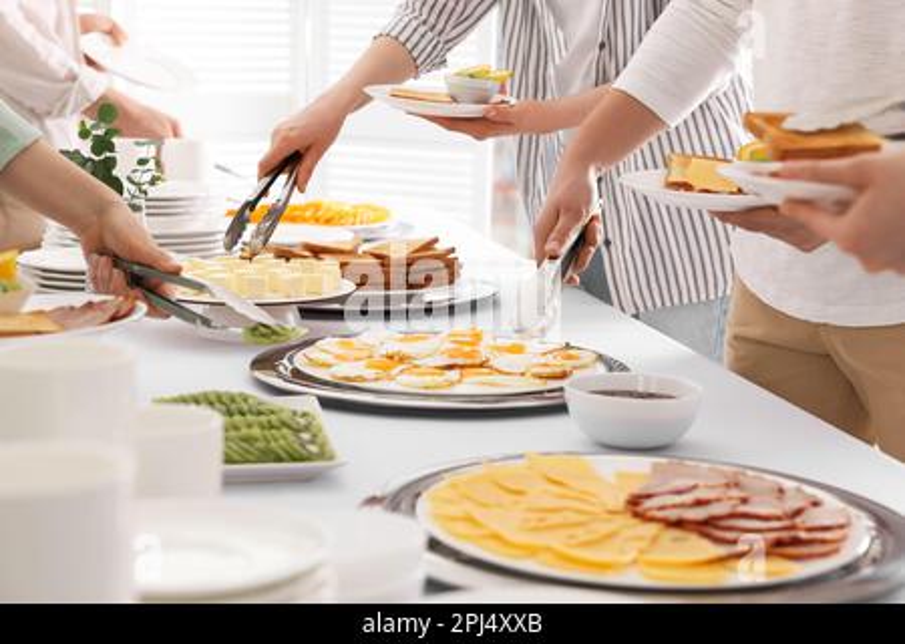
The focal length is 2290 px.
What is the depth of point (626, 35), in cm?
334.9
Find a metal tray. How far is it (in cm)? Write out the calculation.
Pixel: (383, 399)
Edges: (254, 375), (624, 371)
Apparent size = sqrt((624 - 254)^2 + (375 - 371)^2) = 370 px
True size ≈ 39.0 cm
Distance = focal length * true size / apparent size = 2290 * 39.0 / 370 = 241.4 cm
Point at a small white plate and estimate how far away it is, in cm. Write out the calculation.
Pixel: (222, 548)
Edges: (137, 552), (326, 544)
Apparent size = sqrt((326 - 137)^2 + (552 - 544)^2) = 189 px
True size ≈ 13.3 cm
Distance = focal length * true size / apparent size = 2290 * 13.3 / 189 = 161.1 cm
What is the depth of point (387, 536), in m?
1.69
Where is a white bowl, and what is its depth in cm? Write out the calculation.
Pixel: (632, 411)
Edges: (570, 407), (696, 413)
Apparent size = sqrt((696 - 570)^2 + (413 - 407)^2) = 126 px
True size ≈ 12.0 cm
Distance = focal length * true size / apparent size = 2290 * 12.0 / 126 = 218.1 cm
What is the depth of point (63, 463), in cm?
151.8
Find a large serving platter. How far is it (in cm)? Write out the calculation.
Pixel: (644, 584)
Edges: (419, 520), (869, 544)
Apparent size = sqrt((869 - 419)^2 + (544 - 520)^2) = 451 px
True size ≈ 36.5 cm
Distance = focal length * true size / apparent size = 2290 * 36.5 / 451 = 185.3 cm
